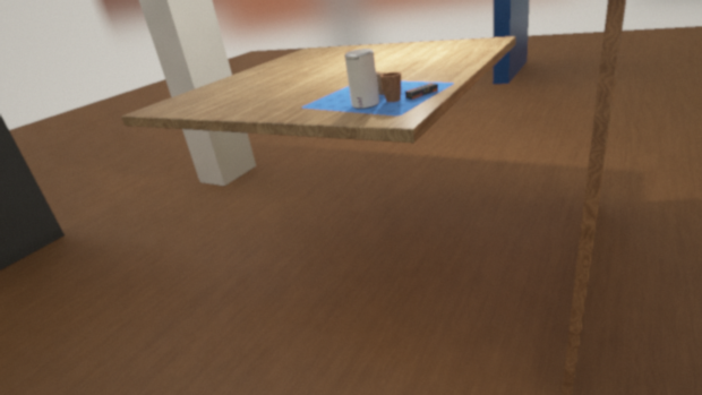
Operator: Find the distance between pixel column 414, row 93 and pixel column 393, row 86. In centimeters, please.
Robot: 6
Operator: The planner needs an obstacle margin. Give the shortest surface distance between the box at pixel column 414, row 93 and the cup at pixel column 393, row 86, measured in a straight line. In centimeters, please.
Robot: 1
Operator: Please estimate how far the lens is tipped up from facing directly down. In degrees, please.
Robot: 63
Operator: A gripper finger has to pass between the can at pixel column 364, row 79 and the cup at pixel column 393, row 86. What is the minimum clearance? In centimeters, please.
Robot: 1
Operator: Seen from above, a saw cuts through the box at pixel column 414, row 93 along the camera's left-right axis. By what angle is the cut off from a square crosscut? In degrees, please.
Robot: 60
